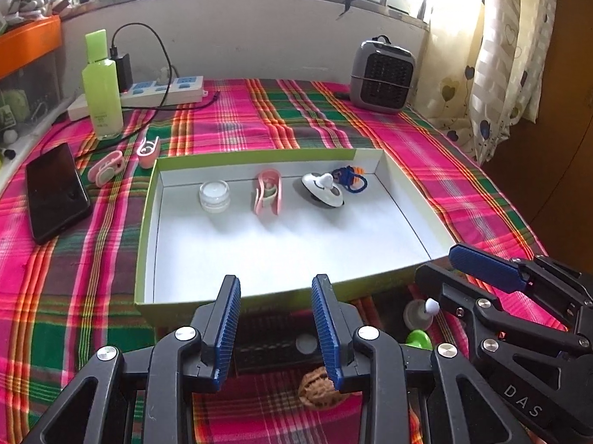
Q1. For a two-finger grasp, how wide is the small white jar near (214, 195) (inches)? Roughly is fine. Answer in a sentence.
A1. Edge to edge, the small white jar near (214, 195) spans 1 in.

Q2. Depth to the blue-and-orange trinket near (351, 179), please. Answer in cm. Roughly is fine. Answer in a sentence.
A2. Seen from the camera, the blue-and-orange trinket near (351, 179) lies at a depth of 27 cm.

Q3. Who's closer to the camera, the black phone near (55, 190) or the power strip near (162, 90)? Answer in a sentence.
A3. The nearer to the camera, of the black phone near (55, 190) and the power strip near (162, 90), is the black phone.

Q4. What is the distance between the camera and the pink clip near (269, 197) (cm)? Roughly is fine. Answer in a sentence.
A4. The camera sees the pink clip near (269, 197) at a depth of 23 cm.

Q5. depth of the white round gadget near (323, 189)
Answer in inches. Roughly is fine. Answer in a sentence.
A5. Along the camera's viewing axis, the white round gadget near (323, 189) is 9 in out.

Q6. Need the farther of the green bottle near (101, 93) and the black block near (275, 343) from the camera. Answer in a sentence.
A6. Given the green bottle near (101, 93) and the black block near (275, 343), the farther one from the lens is the green bottle.

